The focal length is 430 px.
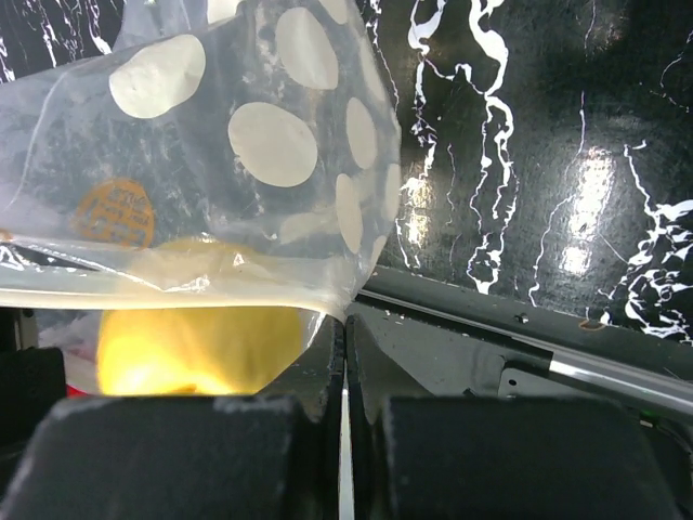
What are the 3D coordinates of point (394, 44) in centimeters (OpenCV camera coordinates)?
(2.9, -14.6, 28.0)

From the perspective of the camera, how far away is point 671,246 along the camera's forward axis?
0.250 m

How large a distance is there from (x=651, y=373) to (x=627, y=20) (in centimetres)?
22.9

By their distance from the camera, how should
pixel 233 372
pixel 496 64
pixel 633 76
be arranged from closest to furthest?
pixel 233 372
pixel 633 76
pixel 496 64

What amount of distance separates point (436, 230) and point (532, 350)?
12.2cm

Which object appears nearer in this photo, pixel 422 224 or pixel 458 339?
pixel 422 224

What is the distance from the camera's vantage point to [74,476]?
3.1 cm

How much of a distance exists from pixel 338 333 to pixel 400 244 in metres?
0.233

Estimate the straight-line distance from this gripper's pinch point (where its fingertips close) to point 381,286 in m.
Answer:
0.236

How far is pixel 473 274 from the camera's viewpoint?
32.6 centimetres

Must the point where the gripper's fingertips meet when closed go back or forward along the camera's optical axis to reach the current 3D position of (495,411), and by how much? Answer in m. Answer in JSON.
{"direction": "back", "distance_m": 0.116}

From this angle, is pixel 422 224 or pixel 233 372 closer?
pixel 233 372

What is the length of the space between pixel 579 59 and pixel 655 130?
5.7cm

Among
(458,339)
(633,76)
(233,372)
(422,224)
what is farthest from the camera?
(458,339)

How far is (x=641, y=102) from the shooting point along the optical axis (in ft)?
0.746

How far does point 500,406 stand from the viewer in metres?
0.034

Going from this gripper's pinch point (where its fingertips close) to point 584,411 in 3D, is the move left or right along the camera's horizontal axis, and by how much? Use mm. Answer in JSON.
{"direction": "right", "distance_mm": 20}

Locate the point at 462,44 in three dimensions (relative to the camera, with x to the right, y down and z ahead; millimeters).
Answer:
(69, -135, 260)

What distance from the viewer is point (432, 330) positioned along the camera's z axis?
0.370 meters

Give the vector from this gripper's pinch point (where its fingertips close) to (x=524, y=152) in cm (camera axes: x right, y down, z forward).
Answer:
(11.3, -9.1, 12.0)

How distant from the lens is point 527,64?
246mm

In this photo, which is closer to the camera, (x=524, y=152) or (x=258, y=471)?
(x=258, y=471)

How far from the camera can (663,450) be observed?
0.907ft

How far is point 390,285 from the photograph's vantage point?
37.8 cm

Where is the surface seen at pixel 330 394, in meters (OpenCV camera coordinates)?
(-0.004, 0.025, 0.080)

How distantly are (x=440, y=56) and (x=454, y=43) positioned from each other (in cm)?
1.1

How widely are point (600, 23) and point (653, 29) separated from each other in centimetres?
2.5
